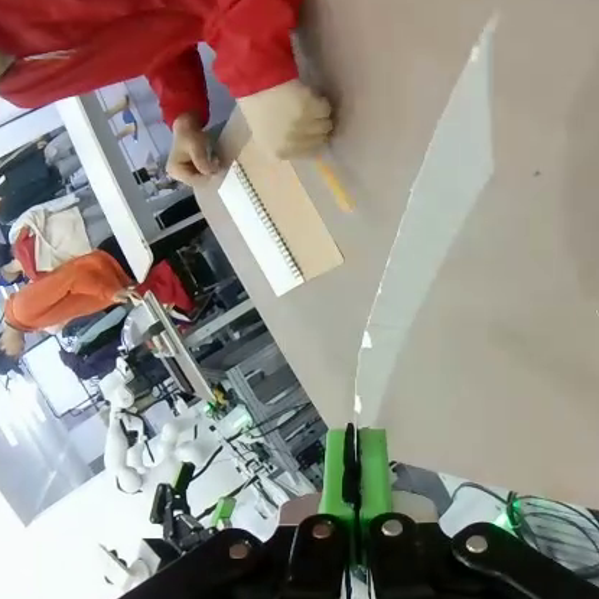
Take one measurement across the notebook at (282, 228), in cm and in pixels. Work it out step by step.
Physical size: about 20.9 cm
Edge pixels: (240, 153), (310, 278)
Apparent size = sqrt((310 - 240)^2 + (278 - 153)^2) = 143 px
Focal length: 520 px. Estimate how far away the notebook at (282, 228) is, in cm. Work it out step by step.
Distance = focal length * physical size / apparent size = 520 * 20.9 / 143 = 76.0 cm
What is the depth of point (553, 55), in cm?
28.8
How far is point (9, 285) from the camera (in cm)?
353.7
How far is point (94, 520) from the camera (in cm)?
387.1
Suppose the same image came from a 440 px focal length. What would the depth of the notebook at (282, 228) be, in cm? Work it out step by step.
Distance = focal length * physical size / apparent size = 440 * 20.9 / 143 = 64.3 cm
